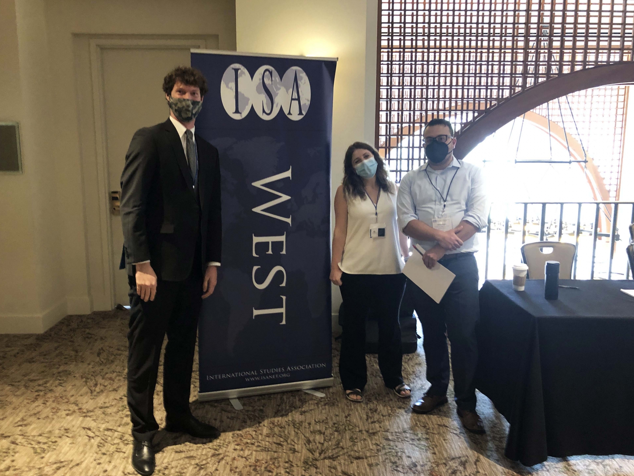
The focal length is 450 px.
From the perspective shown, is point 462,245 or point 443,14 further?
point 443,14

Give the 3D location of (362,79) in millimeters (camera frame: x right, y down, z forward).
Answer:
(329, -1133, 3228)

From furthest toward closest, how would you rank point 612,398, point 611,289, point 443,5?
point 443,5 → point 611,289 → point 612,398

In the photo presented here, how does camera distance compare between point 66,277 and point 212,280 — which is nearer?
point 212,280

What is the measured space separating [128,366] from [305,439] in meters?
0.86

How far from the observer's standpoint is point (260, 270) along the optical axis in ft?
7.88

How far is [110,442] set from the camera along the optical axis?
209 cm

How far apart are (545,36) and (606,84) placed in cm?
63

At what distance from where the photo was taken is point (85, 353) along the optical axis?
122 inches

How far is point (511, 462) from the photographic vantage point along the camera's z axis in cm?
191

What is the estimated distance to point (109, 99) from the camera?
3.76 metres

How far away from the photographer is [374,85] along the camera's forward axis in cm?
338

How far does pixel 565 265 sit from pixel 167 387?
2.27 metres

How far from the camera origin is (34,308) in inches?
138

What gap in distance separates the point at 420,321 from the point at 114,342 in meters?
2.24

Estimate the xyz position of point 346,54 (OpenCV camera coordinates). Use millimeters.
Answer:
(206, -1301, 3200)

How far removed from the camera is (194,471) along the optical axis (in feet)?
6.21

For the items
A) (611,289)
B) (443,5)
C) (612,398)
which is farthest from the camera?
(443,5)

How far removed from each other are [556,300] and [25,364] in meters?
3.12

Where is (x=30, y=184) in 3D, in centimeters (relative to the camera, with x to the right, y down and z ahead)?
(-212, -40, 337)

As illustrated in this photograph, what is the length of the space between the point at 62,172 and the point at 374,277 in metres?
2.85

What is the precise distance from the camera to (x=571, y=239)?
7303 mm

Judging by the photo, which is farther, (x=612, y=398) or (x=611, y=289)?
(x=611, y=289)
